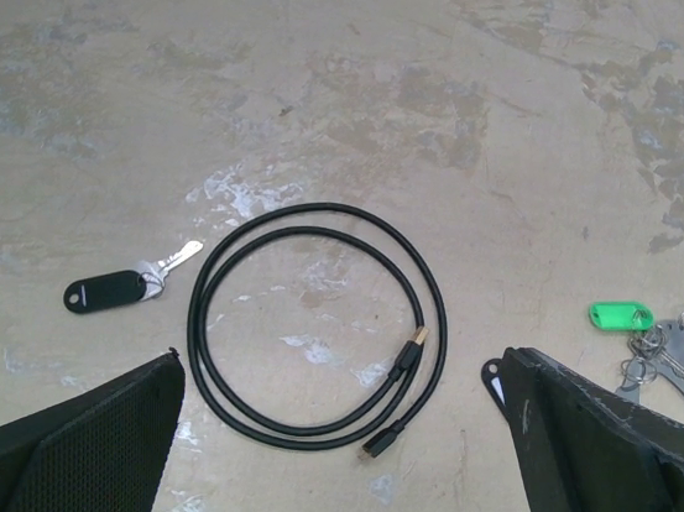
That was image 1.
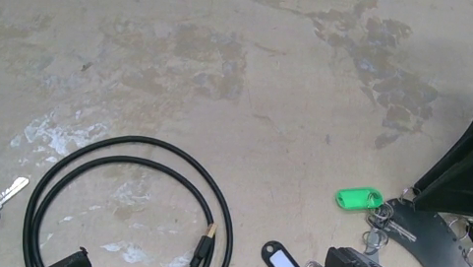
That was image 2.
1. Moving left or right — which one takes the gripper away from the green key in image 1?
left
